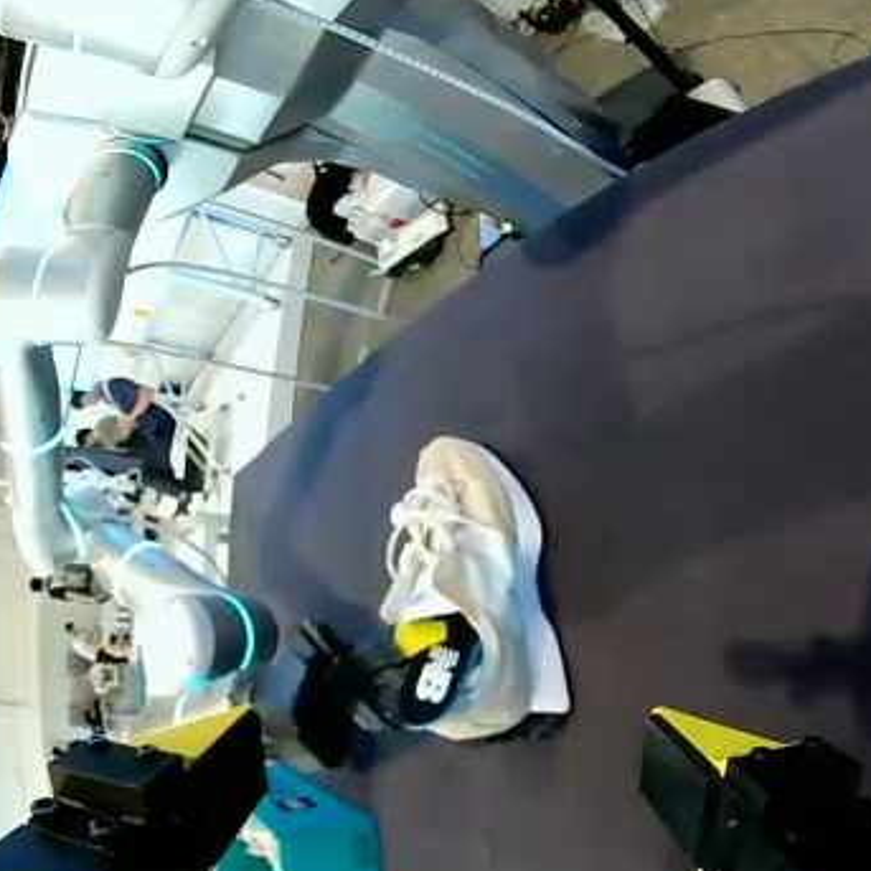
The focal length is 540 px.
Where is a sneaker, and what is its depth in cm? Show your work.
Position in the image: (468, 539)
Opposite edges: (439, 440), (489, 736)
Span in the image = √((489 - 439)² + (736 - 440)²) = 300 px
Actual span ≈ 26.3 cm
Distance = focal length · actual span / span in the image = 540 · 26.3 / 300 = 47.3 cm
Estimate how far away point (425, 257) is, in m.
2.16
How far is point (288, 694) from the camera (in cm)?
40.4
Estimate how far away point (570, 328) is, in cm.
47.1
